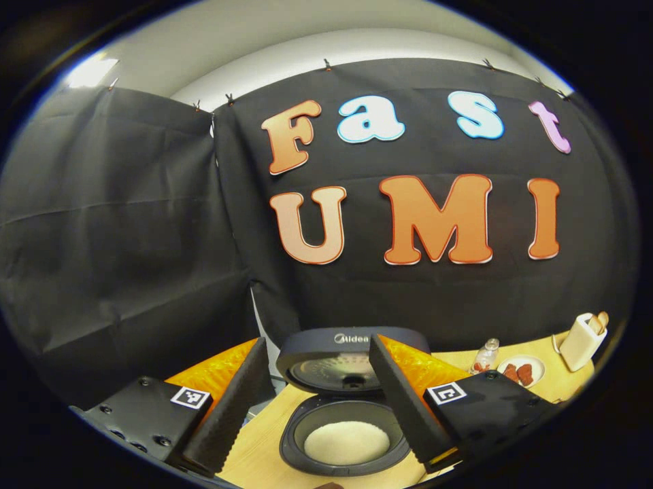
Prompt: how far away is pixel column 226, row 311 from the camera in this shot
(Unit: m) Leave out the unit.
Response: 0.824

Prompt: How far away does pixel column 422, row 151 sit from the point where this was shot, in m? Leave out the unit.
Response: 0.568

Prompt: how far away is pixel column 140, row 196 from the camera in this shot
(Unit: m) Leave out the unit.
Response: 0.525

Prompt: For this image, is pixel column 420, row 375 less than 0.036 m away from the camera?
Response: Nope.

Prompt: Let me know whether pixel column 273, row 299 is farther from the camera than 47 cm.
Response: Yep.

